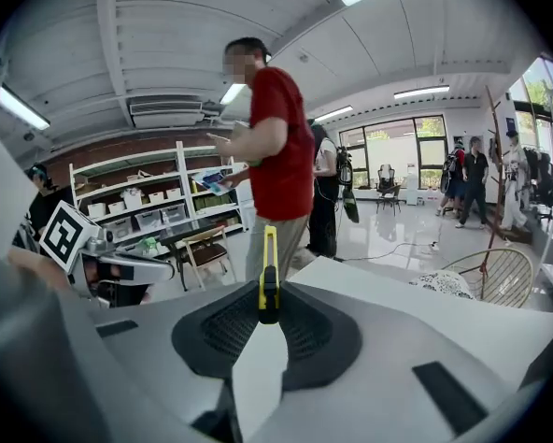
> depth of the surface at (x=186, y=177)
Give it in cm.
Close to 217.7 centimetres.
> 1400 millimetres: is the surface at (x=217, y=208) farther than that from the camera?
yep
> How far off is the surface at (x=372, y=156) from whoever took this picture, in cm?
Its depth is about 400.0 centimetres.
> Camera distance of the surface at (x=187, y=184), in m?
It's about 2.206 metres away.
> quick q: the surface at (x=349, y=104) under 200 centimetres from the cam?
nope
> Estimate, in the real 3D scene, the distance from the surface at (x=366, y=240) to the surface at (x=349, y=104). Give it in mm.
roughly 3675 millimetres
